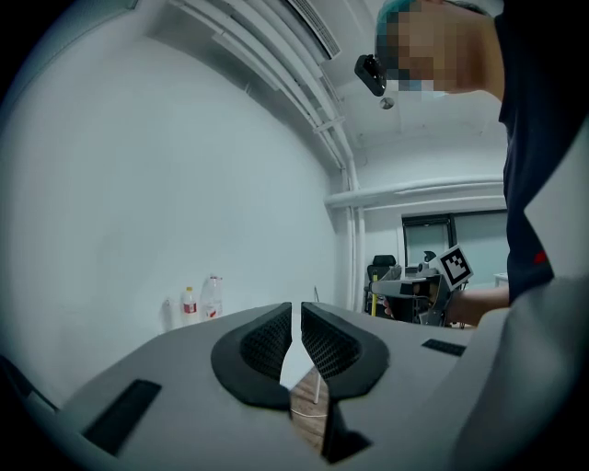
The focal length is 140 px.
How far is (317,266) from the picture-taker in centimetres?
181.9

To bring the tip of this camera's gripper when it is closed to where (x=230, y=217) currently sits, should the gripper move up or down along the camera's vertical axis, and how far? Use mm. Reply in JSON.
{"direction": "up", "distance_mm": 168}

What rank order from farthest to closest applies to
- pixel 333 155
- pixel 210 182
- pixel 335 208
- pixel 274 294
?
1. pixel 335 208
2. pixel 333 155
3. pixel 274 294
4. pixel 210 182

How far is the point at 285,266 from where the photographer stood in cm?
128.3

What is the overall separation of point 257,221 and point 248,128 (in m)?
0.820

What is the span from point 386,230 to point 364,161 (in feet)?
4.102

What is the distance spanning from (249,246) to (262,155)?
2.636 ft

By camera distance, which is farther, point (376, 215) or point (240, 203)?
point (376, 215)

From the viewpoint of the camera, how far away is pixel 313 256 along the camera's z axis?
1.734m

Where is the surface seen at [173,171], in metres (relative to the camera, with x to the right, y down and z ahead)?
(-0.650, -0.338, 0.557)

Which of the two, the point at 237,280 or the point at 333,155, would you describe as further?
the point at 333,155

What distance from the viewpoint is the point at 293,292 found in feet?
4.427

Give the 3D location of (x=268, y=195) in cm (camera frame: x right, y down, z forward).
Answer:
(-23.7, -34.0, 115.3)

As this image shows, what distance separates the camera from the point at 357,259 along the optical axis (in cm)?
203.9

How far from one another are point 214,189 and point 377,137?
2791 millimetres

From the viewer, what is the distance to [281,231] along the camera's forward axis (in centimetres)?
126.2

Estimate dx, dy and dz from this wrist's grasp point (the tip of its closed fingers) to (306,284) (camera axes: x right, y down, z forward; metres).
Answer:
(0.109, 0.524, 1.438)

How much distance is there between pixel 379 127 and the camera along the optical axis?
183.5 cm

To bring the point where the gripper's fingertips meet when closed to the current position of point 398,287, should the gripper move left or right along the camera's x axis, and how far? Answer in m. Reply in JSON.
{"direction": "right", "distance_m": 0.174}

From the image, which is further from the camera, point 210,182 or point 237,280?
point 237,280

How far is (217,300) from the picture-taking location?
664 mm

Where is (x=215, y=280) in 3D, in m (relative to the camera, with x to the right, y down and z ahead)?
(-0.438, 0.248, 0.679)

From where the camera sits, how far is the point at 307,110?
1.257 meters

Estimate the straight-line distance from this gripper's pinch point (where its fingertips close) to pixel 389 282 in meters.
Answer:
0.200

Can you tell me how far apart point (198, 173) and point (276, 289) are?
104.7 centimetres

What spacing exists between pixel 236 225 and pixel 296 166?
3.578ft

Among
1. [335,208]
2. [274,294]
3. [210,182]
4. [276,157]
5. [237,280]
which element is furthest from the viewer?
[335,208]
